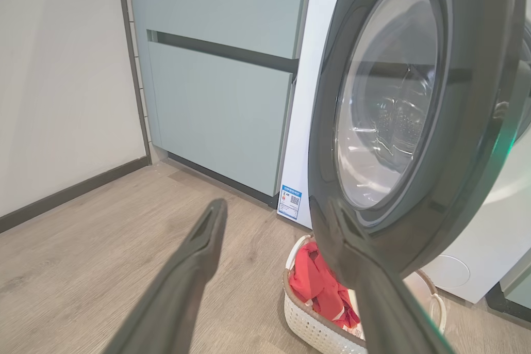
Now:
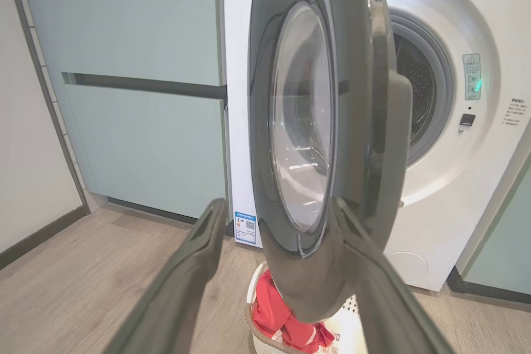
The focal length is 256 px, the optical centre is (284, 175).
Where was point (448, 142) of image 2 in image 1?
[523, 150]
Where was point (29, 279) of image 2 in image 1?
[96, 211]
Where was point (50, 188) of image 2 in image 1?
[122, 135]
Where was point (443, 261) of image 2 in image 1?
[487, 275]
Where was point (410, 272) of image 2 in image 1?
[449, 277]
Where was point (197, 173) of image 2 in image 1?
[254, 142]
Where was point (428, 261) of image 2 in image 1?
[471, 271]
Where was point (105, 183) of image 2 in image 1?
[169, 139]
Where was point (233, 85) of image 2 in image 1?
[305, 60]
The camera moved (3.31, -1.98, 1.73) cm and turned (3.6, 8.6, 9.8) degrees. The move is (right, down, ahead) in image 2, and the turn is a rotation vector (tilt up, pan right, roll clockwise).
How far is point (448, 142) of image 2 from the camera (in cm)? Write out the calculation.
Match in image 1: (523, 150)
Lens distortion: too large to triangulate
Depth ≈ 51.1 cm
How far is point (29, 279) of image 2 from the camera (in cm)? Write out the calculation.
Match in image 1: (96, 211)
Lens distortion: too large to triangulate
Depth ≈ 68.7 cm
